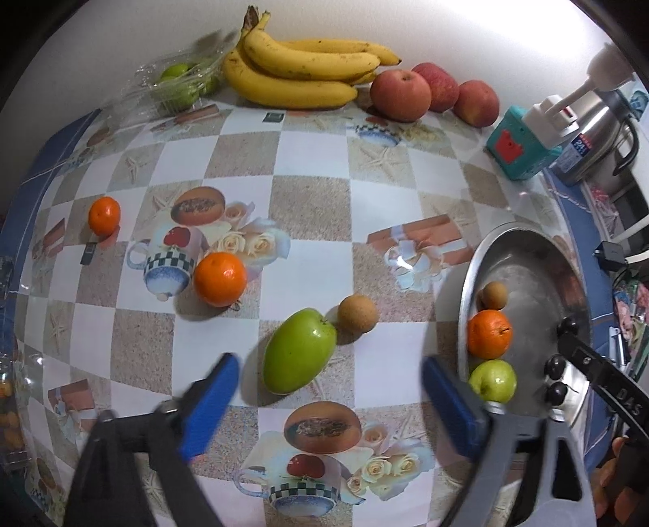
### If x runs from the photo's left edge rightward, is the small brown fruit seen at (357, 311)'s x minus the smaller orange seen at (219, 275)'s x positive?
Yes

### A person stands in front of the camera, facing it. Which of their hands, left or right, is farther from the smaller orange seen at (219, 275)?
Left

